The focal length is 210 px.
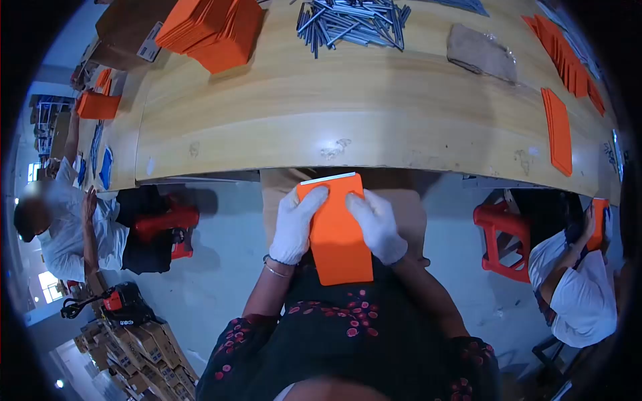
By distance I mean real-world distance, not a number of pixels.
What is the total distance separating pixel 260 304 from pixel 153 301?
2122 millimetres

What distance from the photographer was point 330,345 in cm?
21.1

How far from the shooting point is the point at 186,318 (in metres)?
1.371

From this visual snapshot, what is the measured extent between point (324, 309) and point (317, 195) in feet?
0.558

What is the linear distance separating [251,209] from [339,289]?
0.880 m

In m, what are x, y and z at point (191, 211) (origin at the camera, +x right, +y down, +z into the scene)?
(-0.863, -0.005, 1.179)

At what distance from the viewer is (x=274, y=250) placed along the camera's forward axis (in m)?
0.318

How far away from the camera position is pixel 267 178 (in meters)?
0.504

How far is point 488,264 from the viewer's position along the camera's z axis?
2.745 ft

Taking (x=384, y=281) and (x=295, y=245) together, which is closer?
(x=295, y=245)

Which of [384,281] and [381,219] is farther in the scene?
[384,281]

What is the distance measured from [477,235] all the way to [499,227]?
15.4 centimetres

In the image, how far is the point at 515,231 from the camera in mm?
686

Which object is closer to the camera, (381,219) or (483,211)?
(381,219)

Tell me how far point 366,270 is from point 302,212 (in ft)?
0.493

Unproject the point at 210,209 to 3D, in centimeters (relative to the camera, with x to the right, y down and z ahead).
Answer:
(-69.9, -1.7, 117.6)

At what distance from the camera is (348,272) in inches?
13.52

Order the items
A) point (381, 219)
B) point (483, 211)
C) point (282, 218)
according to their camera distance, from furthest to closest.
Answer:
point (483, 211) > point (282, 218) > point (381, 219)

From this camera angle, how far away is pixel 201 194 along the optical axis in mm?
1158

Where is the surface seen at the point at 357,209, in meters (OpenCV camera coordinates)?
(0.053, -0.003, 0.300)

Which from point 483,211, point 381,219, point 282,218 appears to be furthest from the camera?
point 483,211

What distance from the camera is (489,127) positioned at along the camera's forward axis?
0.840ft

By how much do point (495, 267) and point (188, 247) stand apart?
1.892 metres
